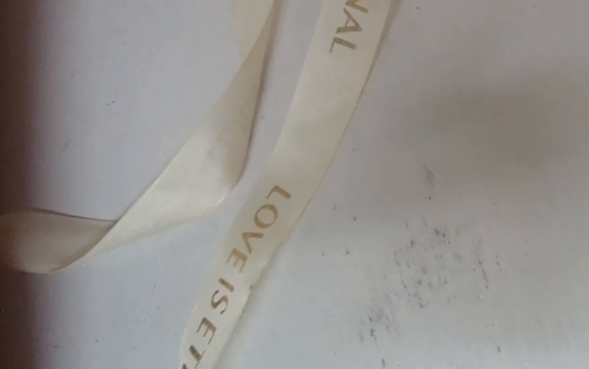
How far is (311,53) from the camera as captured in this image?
19.4 cm

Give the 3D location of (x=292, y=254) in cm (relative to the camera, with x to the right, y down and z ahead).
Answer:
(0.1, 2.6, 19.4)

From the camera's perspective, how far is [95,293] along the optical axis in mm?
231

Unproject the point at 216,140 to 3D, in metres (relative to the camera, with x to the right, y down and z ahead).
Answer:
(-0.029, -0.018, 0.210)

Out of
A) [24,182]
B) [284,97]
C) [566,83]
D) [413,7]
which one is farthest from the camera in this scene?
[24,182]

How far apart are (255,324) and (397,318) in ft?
0.19

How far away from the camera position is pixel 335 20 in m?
0.19

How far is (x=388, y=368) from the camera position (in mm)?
175

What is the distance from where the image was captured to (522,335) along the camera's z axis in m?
0.15

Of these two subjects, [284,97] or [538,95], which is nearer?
[538,95]

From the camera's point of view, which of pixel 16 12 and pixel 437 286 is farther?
pixel 16 12

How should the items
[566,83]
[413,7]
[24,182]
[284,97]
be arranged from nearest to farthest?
[566,83]
[413,7]
[284,97]
[24,182]

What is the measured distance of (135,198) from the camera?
0.23 metres

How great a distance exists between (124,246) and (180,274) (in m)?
0.03

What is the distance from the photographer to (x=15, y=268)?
249 millimetres

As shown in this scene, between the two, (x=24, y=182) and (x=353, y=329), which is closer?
(x=353, y=329)

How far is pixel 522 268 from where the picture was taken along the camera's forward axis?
15.5 centimetres

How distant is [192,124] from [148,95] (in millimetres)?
24

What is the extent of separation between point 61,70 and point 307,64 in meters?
0.12

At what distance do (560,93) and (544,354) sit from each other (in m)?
0.09

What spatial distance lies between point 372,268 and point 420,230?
23mm

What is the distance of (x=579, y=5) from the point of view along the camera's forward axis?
0.15 metres

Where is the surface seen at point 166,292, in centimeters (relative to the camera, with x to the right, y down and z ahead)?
(-4.8, 4.1, 21.7)
